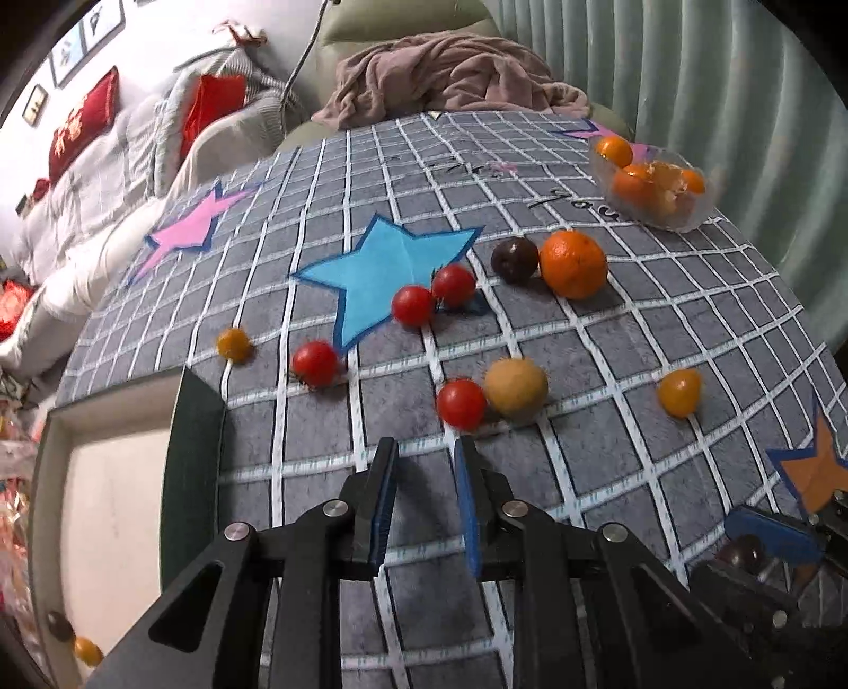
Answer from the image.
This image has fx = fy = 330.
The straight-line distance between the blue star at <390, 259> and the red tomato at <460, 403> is 0.118 m.
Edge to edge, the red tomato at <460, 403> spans 0.020 m.
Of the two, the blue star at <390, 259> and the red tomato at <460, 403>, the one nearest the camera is the red tomato.
